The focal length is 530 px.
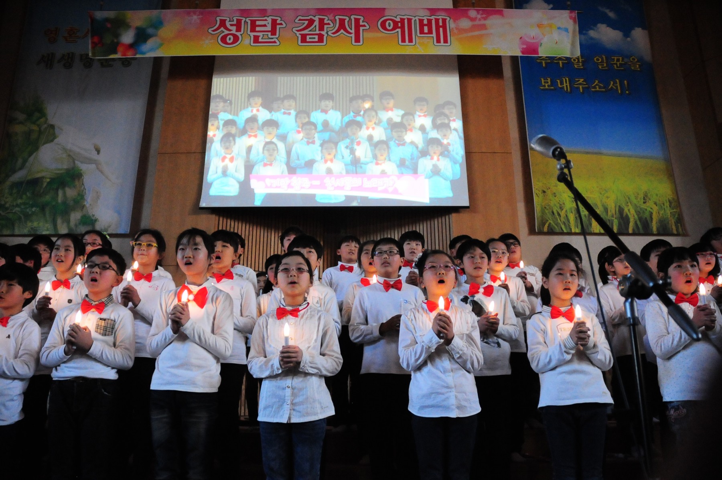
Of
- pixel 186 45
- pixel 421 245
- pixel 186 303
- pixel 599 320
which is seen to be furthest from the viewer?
pixel 186 45

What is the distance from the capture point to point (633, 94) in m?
6.83

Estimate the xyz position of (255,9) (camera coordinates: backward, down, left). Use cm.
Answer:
(-648, -282, 130)

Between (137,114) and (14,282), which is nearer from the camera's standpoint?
(14,282)

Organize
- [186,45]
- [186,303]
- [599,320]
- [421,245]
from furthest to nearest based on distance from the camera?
[186,45] → [421,245] → [599,320] → [186,303]

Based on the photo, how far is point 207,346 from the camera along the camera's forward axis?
2.79 metres

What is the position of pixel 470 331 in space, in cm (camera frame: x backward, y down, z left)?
(-289, 50, -60)

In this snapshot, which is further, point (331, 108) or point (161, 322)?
point (331, 108)

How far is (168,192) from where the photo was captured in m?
6.45

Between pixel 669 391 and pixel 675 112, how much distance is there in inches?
206

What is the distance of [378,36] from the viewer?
21.0 feet

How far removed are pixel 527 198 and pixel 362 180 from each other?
2093mm

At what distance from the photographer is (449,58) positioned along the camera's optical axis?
6824 millimetres

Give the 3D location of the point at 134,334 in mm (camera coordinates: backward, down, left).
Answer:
(-3070, 552, 1320)

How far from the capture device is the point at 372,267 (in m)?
4.04

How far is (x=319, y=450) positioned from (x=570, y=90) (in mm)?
5866

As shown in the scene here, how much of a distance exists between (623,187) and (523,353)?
3.75 m

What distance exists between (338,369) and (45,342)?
1.68 metres

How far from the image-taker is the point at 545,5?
7047 mm

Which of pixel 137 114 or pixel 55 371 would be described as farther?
pixel 137 114

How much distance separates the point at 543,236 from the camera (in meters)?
6.39

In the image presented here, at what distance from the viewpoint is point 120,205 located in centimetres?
648

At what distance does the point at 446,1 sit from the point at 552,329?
5380 millimetres
